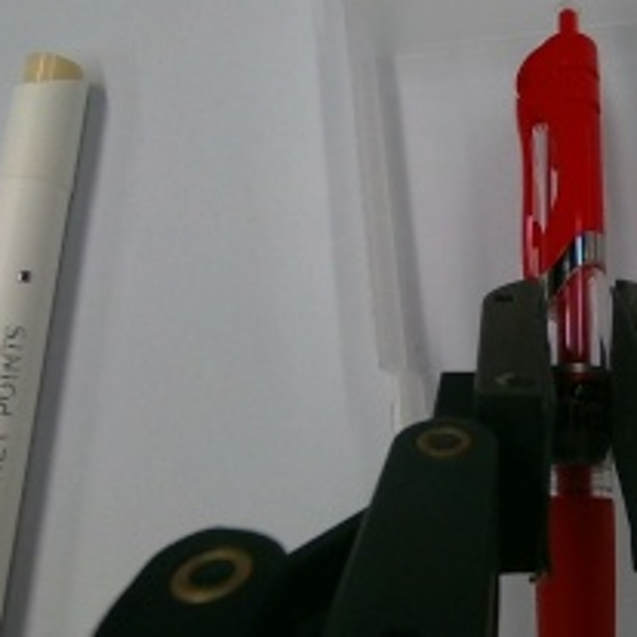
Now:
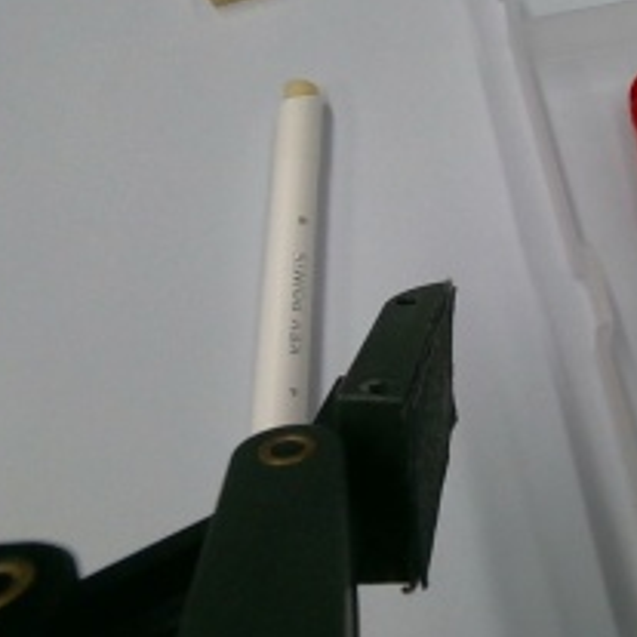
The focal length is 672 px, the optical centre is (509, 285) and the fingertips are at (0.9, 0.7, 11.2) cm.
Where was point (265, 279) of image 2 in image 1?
out of view
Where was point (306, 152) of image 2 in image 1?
[42, 170]
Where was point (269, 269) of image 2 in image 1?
out of view
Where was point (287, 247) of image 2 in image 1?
out of view
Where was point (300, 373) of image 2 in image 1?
out of view
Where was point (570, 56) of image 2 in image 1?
[445, 45]
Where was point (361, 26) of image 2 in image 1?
out of view
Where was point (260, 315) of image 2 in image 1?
out of view
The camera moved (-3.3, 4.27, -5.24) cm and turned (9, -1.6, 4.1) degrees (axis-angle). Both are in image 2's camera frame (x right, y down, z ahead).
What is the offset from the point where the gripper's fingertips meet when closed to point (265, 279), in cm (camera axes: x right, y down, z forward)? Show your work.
In image 1: out of view, so can't triangulate
Depth ≈ 17.6 cm
Right of the camera = (x - centre x) * depth / focal length = (265 - 509) * 17.6 / 672 = -6.4 cm
Down from the camera = (y - centre y) * depth / focal length = (279 - 285) * 17.6 / 672 = -0.2 cm
From the fingertips = (right, down, depth) - fingertips = (-6.4, -0.2, 17.6) - (0.9, 0.7, 11.2) = (-7.3, -0.9, 6.4) cm
Would closing now pinch that exact spot? no
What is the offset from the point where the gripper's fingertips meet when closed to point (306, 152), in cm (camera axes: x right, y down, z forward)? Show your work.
In image 1: (42, 170)
Lens distortion: small
Corrected for the turn = (42, 170) rotated by (-9, 1.6, -4.1) degrees = (71, 310)
Disparity in x = 71 - 306 = -235 px
Pixels from centre = 71 - 509 = -438 px
Depth = (focal length * move right - pixels from centre * move ahead) / disparity = (672 * (-3.3) - (-438) * (-5.24)) / (-235) = (-2217.6 - 2295.12) / (-235) = -4512.72 / (-235) = 19.2 cm
Right of the camera = (x - centre x) * depth / focal length = (306 - 509) * 19.2 / 672 = -5.8 cm
Down from the camera = (y - centre y) * depth / focal length = (152 - 285) * 19.2 / 672 = -3.8 cm
From the fingertips = (right, down, depth) - fingertips = (-5.8, -3.8, 19.2) - (0.9, 0.7, 11.2) = (-6.7, -4.5, 8.0) cm
Would closing now pinch that exact spot? no
